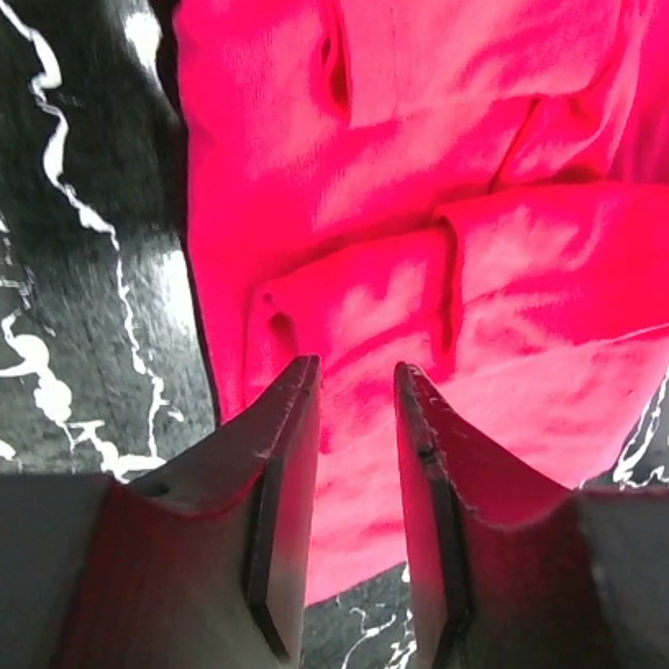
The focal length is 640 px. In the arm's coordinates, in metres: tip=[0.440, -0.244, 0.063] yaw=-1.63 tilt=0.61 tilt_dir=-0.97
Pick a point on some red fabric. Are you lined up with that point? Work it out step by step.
Red fabric: at (453, 102)
Spot straight below the gripper: (318, 330)
Error right in the picture ≈ 0.044 m
Error up in the picture ≈ 0.053 m
Picture right, in the arm's axes = (cos(yaw), sin(yaw)) = (cos(-1.63), sin(-1.63)) = (-0.059, -0.998)
Picture up, in the arm's axes = (-sin(yaw), cos(yaw)) = (0.998, -0.059)
Move = error right × picture right + error up × picture up = 0.044 × (-0.059, -0.998) + 0.053 × (0.998, -0.059) = (0.050, -0.047) m
New position = tip + move = (0.440, -0.244) + (0.050, -0.047) = (0.490, -0.291) m
Length of the move = √(0.050² + (-0.047)²) = 0.069 m
Lined up (within 0.02 m)? 0.069 ≥ 0.02, so no
